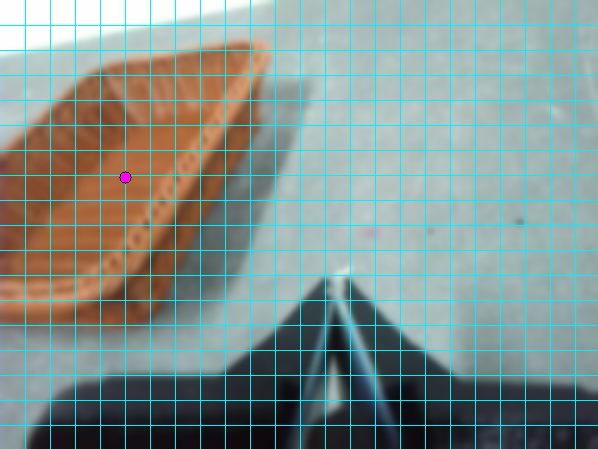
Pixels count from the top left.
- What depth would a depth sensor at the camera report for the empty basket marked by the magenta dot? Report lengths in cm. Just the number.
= 40.2
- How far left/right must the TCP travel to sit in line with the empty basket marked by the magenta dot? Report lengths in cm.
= left: 18.4
